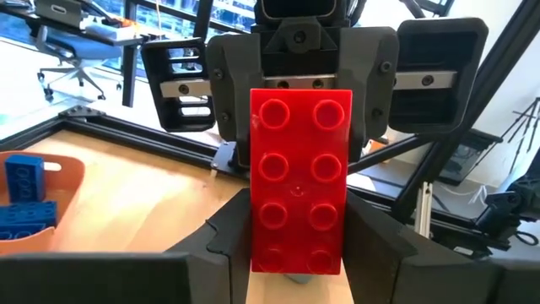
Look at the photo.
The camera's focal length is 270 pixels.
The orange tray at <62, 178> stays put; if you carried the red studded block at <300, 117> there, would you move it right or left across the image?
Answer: left
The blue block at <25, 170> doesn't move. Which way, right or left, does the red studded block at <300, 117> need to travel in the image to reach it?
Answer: left
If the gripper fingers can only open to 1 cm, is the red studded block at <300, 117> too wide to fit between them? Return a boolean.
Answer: True
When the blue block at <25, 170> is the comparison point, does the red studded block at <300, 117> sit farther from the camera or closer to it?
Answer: closer
